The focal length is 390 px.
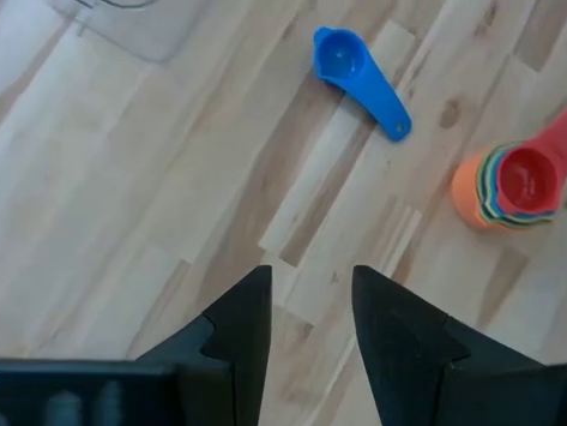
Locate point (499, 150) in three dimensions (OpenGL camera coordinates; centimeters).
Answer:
(19.6, 5.7, -35.2)

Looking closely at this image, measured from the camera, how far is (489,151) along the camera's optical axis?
358 millimetres

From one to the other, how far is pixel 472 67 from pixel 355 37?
141 millimetres

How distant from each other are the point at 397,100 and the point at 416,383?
368 mm

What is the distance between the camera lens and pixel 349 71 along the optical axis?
394mm

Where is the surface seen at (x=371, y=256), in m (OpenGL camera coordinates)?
(0.088, -0.043, -0.391)

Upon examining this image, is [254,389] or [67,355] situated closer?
[254,389]

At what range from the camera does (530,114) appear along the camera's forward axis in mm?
427

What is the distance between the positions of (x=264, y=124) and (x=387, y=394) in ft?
1.108

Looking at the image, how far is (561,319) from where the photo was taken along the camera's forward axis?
40.7cm

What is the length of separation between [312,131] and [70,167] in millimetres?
237

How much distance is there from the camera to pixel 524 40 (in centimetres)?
43.5

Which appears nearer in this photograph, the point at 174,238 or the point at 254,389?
the point at 254,389

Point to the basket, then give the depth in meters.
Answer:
(130, 22), 0.386 meters

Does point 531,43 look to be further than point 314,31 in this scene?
Yes

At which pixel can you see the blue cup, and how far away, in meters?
[359, 79], 0.384 meters

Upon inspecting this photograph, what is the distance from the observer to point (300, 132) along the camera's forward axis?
0.395 m

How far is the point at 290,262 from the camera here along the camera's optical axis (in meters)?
0.381

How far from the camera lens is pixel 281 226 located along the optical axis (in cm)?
38.3
